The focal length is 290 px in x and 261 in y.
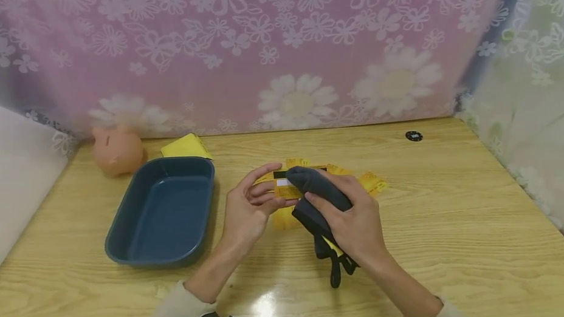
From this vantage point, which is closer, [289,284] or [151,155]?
[289,284]

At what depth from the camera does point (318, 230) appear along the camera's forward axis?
16.29 inches

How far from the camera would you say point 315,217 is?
1.356 ft

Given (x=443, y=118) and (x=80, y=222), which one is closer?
(x=80, y=222)

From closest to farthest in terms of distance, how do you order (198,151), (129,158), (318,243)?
(318,243) → (129,158) → (198,151)

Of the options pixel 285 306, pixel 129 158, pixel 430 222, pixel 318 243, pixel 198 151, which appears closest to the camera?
pixel 318 243

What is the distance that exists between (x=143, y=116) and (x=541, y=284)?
2.661 feet

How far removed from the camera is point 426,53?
23.79 inches

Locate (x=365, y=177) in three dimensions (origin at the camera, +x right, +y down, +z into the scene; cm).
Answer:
(17.6, 4.3, 63.5)

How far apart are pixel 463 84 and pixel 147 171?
0.751 metres

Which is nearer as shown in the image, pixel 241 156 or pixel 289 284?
pixel 289 284

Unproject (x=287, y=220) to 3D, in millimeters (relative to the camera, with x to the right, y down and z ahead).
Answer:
(9, 131, 569)

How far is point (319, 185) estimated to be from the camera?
40.7 centimetres

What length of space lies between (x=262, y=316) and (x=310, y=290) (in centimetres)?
8.6

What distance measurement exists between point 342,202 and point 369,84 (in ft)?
1.259

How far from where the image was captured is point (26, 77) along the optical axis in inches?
21.76

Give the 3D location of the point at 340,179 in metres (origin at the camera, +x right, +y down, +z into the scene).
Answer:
(0.079, 0.031, 0.408)

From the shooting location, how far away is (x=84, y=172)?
2.235 ft

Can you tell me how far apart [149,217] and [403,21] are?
0.648 meters

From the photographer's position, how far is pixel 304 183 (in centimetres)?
41.8

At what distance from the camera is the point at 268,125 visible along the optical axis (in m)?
0.732

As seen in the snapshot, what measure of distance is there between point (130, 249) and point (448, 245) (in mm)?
564

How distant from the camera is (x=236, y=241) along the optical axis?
38.9 centimetres
